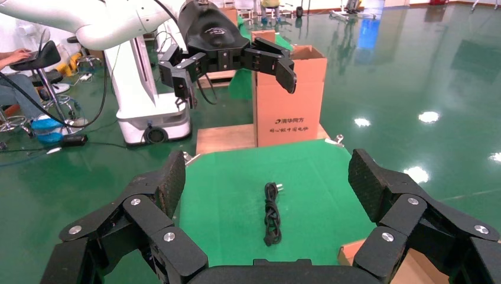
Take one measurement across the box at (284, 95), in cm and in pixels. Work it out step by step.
True span ≈ 37.9 cm
Edges: (253, 97), (322, 94)
Span in pixels = √((322 − 253)² + (97 − 94)²) = 69 px
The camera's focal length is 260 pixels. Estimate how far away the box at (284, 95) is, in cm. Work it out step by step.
Distance = focal length × true span / span in pixels = 260 × 37.9 / 69 = 142.8 cm
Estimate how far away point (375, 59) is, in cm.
342.1
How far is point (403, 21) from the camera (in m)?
4.496
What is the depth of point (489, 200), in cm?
146.3
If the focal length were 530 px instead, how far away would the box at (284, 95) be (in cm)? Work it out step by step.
Distance = focal length × true span / span in pixels = 530 × 37.9 / 69 = 291.1 cm
